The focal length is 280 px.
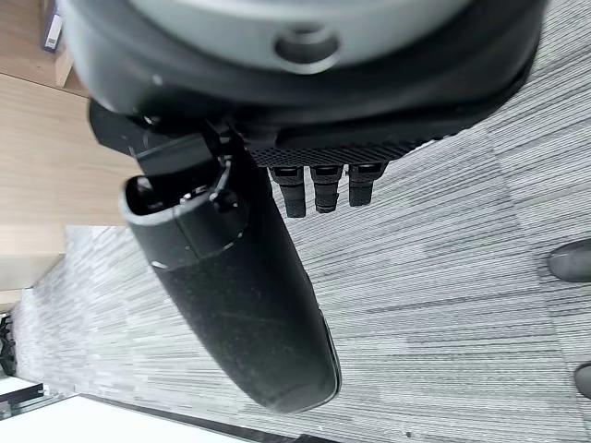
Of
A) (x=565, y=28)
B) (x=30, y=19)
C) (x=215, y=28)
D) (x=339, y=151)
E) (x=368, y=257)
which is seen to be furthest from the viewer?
(x=30, y=19)

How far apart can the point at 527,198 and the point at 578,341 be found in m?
0.248

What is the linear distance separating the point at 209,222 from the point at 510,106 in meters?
0.629

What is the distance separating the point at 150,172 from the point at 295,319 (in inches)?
2.20

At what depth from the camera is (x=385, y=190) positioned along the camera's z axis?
64.8 centimetres

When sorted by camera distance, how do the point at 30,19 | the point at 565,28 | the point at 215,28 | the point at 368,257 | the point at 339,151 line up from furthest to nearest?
the point at 30,19
the point at 368,257
the point at 565,28
the point at 339,151
the point at 215,28

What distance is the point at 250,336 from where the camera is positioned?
0.272 feet

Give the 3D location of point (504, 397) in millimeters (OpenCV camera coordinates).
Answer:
(389, 309, 521)

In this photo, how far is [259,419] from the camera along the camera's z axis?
956mm

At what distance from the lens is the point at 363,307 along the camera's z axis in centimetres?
69.2

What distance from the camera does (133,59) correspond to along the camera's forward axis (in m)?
0.049

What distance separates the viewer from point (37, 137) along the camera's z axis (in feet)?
2.786

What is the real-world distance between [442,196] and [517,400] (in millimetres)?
399

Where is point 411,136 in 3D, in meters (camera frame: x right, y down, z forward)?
(0.029, -0.024, 0.070)

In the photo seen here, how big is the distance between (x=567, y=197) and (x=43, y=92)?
4.389ft

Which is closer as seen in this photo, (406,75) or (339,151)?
(406,75)

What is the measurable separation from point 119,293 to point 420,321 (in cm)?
179.4

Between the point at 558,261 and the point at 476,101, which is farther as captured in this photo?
the point at 558,261

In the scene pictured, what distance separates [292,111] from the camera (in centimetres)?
6.0

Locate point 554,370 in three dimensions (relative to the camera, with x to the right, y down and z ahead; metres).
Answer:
(0.442, 0.237, 0.474)

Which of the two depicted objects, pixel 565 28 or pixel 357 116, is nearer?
pixel 357 116

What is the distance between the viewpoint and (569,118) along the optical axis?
44.5 centimetres

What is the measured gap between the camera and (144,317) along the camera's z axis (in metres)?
1.525
